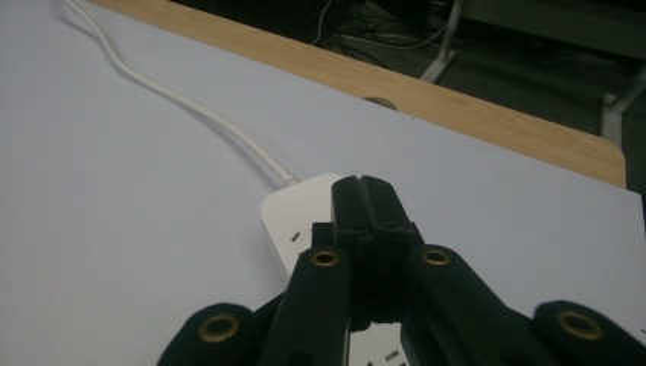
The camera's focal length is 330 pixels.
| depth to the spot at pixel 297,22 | 151.5 cm |
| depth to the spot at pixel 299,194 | 22.7 cm |
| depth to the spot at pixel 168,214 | 25.0 cm |
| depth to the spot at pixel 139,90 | 34.4 cm |
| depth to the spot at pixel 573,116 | 146.0 cm |
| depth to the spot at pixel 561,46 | 175.9 cm |
